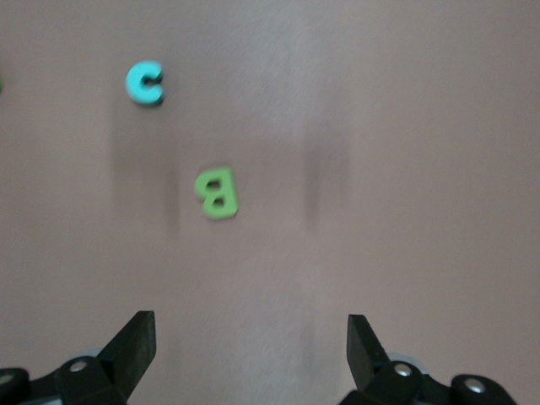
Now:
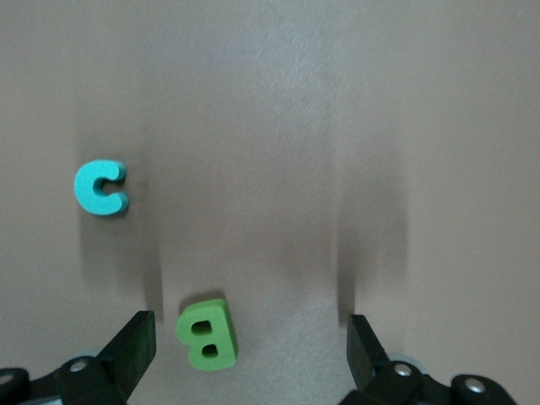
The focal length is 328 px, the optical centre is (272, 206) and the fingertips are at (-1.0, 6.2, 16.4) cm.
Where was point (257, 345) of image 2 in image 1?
[252, 204]
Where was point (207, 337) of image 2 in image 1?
[217, 192]
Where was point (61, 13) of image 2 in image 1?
out of view
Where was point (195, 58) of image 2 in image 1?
out of view
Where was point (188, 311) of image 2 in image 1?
[205, 172]
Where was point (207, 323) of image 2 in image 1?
[217, 183]
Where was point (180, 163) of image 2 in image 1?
[203, 68]
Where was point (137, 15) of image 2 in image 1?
out of view
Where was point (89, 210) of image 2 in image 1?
[135, 99]
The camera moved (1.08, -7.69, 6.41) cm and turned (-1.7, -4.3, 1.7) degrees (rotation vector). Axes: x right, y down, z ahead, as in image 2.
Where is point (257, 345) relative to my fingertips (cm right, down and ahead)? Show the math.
Same point in image 1: (252, 204)
Lens distortion: small
Corrected for the turn = (252, 204) rotated by (1.7, 4.3, -1.7) degrees = (276, 195)
Shift in y = 195 - 345 = -150 px
Pixels from centre = 195 - 206 = -11 px
Depth = (focal length * move down - pixels from centre * move ahead) / shift = (328 * (-7.69) - (-11) * 6.41) / (-150) = (-2522.32 - (-70.51)) / (-150) = -2451.81 / (-150) = 16.3 cm
Right of the camera = (x - centre x) * depth / focal length = (257 - 272) * 16.3 / 328 = -0.7 cm
Down from the camera = (y - centre y) * depth / focal length = (345 - 206) * 16.3 / 328 = 6.9 cm
Offset = (right, down, depth) - fingertips = (-0.7, 6.9, 16.3) - (-1.0, 6.2, 16.4) = (0.3, 0.7, -0.1) cm
Between the fingers? yes
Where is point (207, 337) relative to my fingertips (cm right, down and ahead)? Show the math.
Same point in image 1: (217, 192)
Lens distortion: small
Corrected for the turn = (217, 192) rotated by (1.7, 4.3, -1.7) degrees = (241, 184)
Shift in y = 184 - 337 = -153 px
Pixels from centre = 184 - 206 = -22 px
Depth = (focal length * move down - pixels from centre * move ahead) / shift = (328 * (-7.69) - (-22) * 6.41) / (-153) = (-2522.32 - (-141.02)) / (-153) = -2381.3 / (-153) = 15.6 cm
Right of the camera = (x - centre x) * depth / focal length = (207 - 272) * 15.6 / 328 = -3.1 cm
Down from the camera = (y - centre y) * depth / focal length = (337 - 206) * 15.6 / 328 = 6.2 cm
Offset = (right, down, depth) - fingertips = (-3.1, 6.2, 15.6) - (-1.0, 6.2, 16.4) = (-2.1, 0.0, -0.8) cm
Between the fingers? maybe
